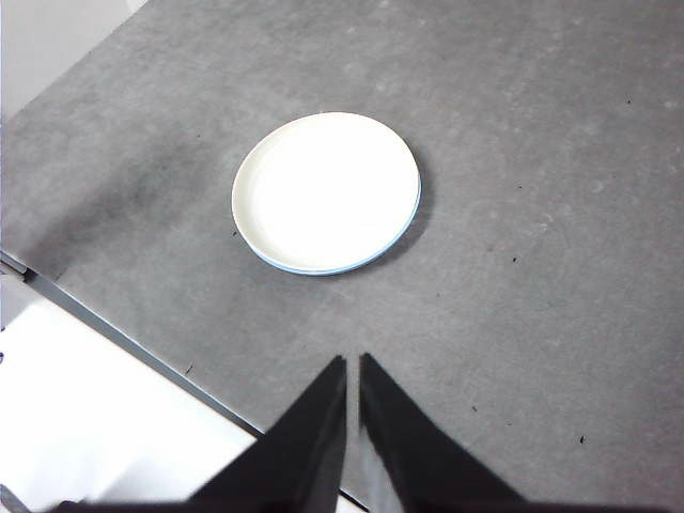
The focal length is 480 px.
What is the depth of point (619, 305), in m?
0.419
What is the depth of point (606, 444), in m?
0.366
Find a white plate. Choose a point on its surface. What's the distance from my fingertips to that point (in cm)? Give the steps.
Where the fingertips would meet: pixel (354, 370), depth ≈ 12.3 cm
White plate: pixel (326, 191), depth ≈ 53.7 cm
Ahead = object depth - fingertip depth = 53.7 - 12.3 = 41.4 cm
Right of the fingertips ≈ -2.8 cm
Down from the fingertips ≈ -10.0 cm
Total distance = √(ahead² + right² + down²) = √(41.4² + (-2.8)² + (-10.0)²) = 42.7 cm
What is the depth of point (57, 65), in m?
0.763
